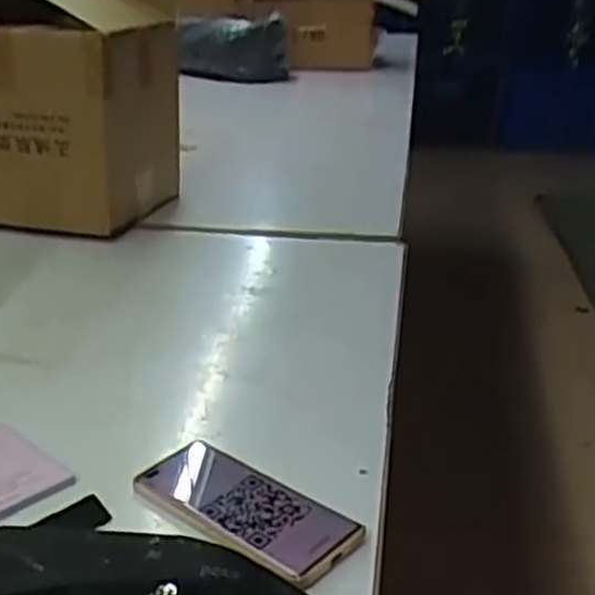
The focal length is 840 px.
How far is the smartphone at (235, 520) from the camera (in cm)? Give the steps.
Opposite edges: (155, 462), (340, 561)
Physical span parallel to the image plane ≈ 15.2 cm
Span in the image = sqrt((340 - 155)^2 + (561 - 462)^2) = 210 px
Distance from the camera = focal length * physical span / span in the image = 840 * 15.2 / 210 = 60.8 cm
